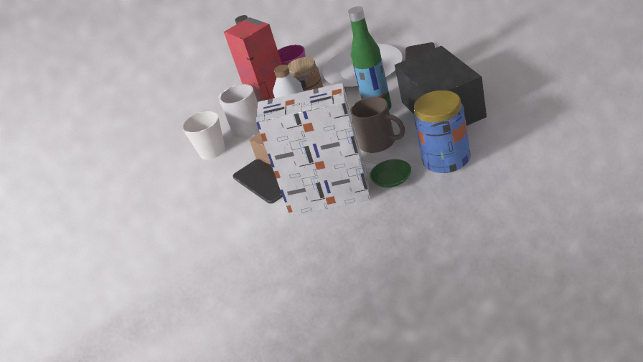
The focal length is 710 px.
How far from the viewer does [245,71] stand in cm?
156.6

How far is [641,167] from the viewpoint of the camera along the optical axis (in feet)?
3.914

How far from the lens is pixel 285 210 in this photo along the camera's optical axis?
1333mm

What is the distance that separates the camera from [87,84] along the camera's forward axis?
1.981m

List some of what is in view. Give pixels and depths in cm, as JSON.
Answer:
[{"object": "box", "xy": [441, 77], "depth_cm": 138.3}, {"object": "phone", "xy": [260, 180], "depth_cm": 141.3}, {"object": "jar", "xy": [441, 131], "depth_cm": 124.2}, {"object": "mug", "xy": [240, 110], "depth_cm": 152.6}]

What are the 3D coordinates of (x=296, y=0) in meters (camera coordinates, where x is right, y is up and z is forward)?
(-0.073, 0.529, 2.084)

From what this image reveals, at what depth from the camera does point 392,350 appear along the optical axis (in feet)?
3.362

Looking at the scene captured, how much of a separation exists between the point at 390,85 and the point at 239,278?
60.8 cm

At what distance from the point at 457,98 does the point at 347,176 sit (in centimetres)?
23.6

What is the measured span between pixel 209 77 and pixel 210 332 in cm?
87.0

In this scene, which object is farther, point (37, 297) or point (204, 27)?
point (204, 27)

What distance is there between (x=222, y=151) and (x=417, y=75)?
0.449 metres

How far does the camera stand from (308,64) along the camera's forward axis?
1.502 m

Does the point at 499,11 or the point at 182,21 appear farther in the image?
the point at 182,21

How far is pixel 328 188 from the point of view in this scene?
1.279 m

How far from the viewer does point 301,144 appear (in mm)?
1218

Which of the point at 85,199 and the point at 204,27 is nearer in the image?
the point at 85,199

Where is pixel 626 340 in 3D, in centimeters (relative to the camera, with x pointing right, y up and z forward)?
(40.5, -21.2, 94.5)
